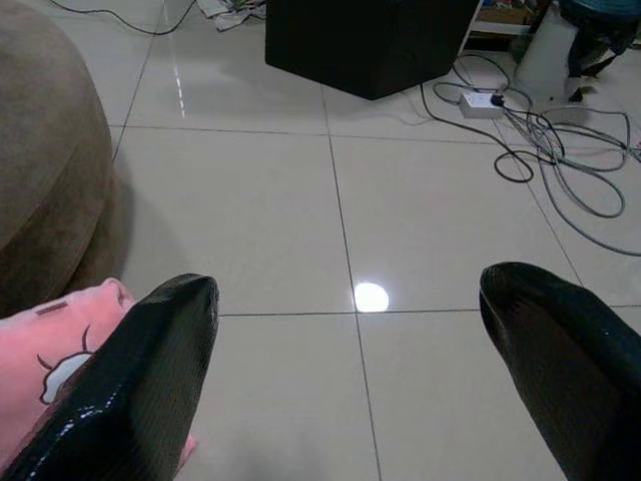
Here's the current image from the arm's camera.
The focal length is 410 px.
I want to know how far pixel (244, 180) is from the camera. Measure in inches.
39.7 inches
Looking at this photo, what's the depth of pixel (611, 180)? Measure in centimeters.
116.7 centimeters
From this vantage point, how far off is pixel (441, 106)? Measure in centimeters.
129.8 centimeters
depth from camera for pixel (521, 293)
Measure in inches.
3.3 inches
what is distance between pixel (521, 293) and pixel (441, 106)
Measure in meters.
1.337 meters
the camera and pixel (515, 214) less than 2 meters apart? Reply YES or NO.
YES
